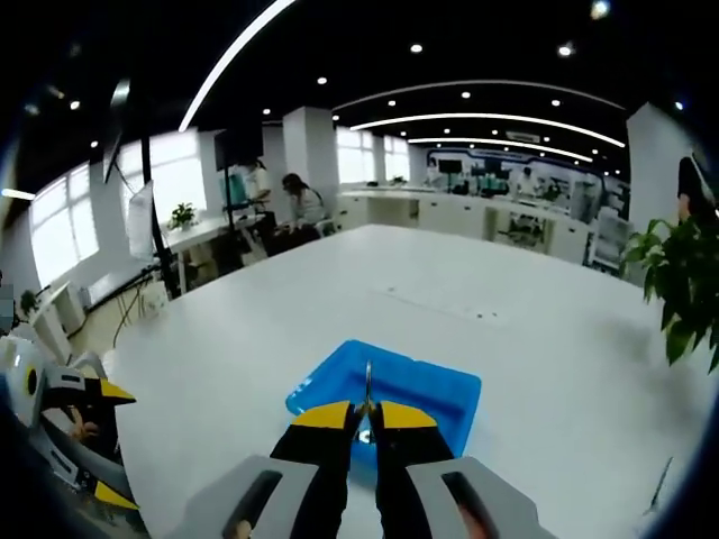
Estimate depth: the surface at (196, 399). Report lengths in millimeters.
246 mm
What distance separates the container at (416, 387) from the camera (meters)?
0.256 m
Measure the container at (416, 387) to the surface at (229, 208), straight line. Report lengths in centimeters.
178.9 cm
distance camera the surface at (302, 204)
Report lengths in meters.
2.146 m
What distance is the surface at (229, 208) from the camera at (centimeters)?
151.1 cm
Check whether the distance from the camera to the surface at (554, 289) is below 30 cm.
Nope
